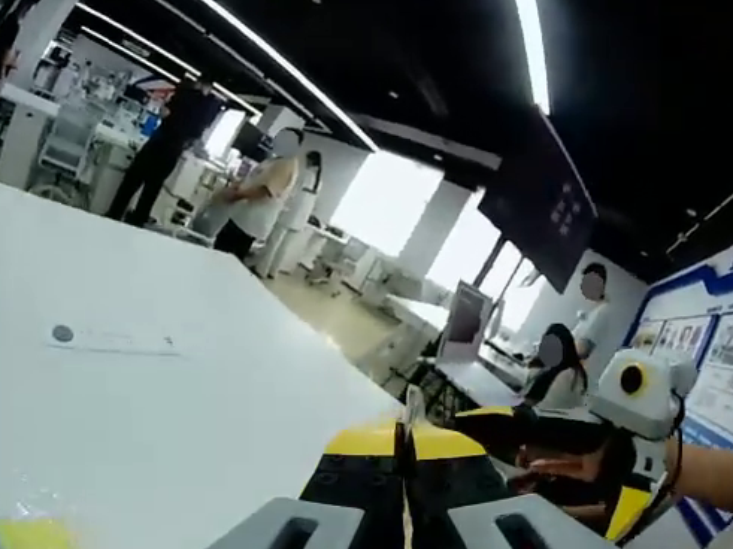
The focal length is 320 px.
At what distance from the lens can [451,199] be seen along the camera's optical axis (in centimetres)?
513.7

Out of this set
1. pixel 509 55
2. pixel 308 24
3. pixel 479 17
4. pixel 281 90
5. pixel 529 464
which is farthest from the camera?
pixel 281 90

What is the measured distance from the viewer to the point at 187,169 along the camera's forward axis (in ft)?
15.75

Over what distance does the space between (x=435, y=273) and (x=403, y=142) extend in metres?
2.32

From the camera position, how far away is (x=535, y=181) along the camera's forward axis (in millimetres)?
750

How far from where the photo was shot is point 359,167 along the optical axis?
5.99 meters

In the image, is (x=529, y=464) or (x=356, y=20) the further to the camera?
(x=356, y=20)

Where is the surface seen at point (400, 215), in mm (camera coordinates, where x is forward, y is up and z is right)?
(5440, 1031, 591)

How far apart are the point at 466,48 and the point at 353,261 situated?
345.3 cm

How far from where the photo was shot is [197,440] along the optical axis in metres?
0.33

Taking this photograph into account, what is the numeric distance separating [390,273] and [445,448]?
5049 mm

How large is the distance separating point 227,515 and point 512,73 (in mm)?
3144

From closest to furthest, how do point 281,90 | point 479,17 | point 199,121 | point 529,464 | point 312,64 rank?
point 529,464 < point 479,17 < point 199,121 < point 312,64 < point 281,90

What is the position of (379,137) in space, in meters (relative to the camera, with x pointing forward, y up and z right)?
(5.519, 2.546, 0.206)

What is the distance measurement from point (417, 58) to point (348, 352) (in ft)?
10.21

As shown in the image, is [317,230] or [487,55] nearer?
[487,55]

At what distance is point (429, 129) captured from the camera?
4.25 metres

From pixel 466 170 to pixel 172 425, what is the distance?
5029mm

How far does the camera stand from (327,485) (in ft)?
0.22

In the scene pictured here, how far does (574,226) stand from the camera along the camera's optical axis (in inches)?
35.63

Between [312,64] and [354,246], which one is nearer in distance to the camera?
[312,64]

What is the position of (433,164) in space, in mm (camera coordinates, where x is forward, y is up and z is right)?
(5288, 1954, 1162)

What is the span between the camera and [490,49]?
201.9 centimetres
